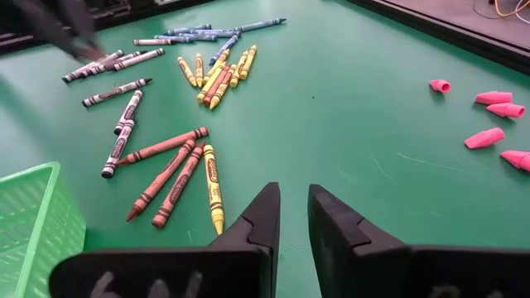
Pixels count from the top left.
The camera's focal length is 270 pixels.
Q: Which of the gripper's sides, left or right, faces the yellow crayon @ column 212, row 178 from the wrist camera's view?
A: left
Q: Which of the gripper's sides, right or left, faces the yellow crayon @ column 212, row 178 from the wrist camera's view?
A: left
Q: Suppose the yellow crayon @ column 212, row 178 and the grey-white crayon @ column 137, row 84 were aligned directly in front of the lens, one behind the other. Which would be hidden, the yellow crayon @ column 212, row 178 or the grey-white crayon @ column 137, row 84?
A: the grey-white crayon
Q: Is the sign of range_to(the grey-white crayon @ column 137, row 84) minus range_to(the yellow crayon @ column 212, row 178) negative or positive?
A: positive
